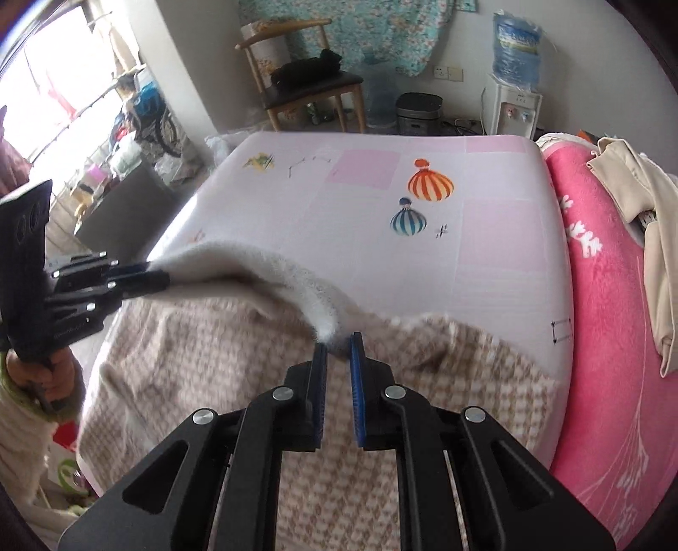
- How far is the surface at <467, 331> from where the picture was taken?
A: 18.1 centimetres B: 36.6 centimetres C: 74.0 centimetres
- A
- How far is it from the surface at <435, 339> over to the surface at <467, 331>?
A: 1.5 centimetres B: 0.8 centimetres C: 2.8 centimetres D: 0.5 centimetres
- C
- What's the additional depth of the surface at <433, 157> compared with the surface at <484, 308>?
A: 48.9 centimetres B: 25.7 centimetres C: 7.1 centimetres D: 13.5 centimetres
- D
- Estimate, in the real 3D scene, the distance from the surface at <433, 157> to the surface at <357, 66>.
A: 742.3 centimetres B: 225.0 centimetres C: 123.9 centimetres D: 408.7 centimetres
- C
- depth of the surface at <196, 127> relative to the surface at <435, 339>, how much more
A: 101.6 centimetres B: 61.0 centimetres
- A
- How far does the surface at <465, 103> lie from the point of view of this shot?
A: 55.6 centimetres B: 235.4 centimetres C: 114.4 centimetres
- C
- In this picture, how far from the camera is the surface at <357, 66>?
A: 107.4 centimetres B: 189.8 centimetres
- A
